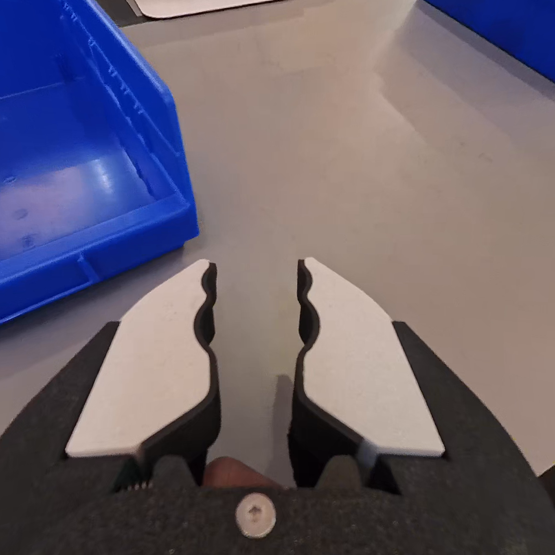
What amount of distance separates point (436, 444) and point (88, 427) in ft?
0.222

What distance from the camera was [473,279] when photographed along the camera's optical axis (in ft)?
0.724

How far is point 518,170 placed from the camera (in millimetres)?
283

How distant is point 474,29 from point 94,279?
0.521 m

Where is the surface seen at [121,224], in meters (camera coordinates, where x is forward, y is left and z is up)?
(0.169, 0.082, 0.028)

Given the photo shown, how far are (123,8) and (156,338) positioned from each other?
1.814 feet

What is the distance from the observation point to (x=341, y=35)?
41.6cm

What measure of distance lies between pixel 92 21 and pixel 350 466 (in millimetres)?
278

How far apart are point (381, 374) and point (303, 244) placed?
0.530ft

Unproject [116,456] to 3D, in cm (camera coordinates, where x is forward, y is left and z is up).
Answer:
(5.8, 3.0, -3.3)

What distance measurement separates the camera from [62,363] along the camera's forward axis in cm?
17.7

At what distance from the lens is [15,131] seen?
287mm

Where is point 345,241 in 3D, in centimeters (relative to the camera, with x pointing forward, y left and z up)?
(23.4, -4.7, 2.5)

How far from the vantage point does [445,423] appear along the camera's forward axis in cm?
6.7

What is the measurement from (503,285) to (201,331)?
210 mm

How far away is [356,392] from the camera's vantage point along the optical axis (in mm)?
73

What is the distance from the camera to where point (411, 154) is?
290 mm

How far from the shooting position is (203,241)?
23.0 cm
